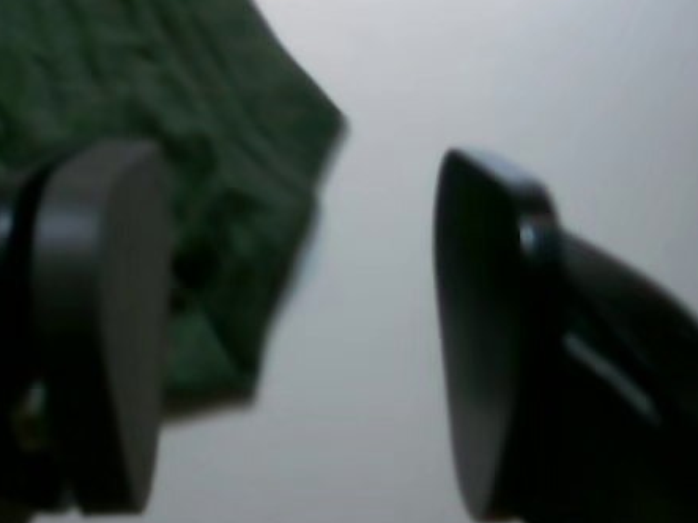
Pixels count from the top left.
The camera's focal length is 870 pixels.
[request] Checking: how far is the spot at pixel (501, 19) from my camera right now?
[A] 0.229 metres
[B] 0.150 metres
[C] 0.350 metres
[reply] A
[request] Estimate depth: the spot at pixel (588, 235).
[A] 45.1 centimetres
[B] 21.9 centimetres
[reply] B
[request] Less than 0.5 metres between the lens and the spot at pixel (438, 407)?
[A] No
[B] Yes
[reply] B
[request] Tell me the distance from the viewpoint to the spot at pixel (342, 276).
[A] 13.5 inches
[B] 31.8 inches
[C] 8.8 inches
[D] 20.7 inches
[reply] C
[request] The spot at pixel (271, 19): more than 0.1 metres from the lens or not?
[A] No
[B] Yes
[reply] B
